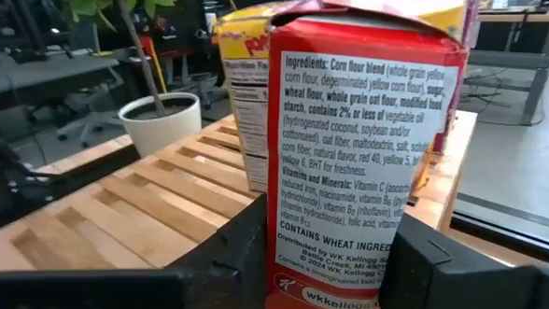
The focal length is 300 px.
1. Kindly provide the distance between pixel (43, 47) and pixel (264, 82). [inches] Just the number.
48.1
2. how far away is pixel (513, 8) from the camera in this shot
[inches] Just the number.
91.5
3. Estimate the camera's range to pixel (264, 82). [inches] Just the number.
6.9
4. distance camera pixel (368, 223)
[inches] Just the number.
2.7
5. Which one is more in the foreground, pixel (484, 143) or pixel (302, 217)?
pixel (302, 217)
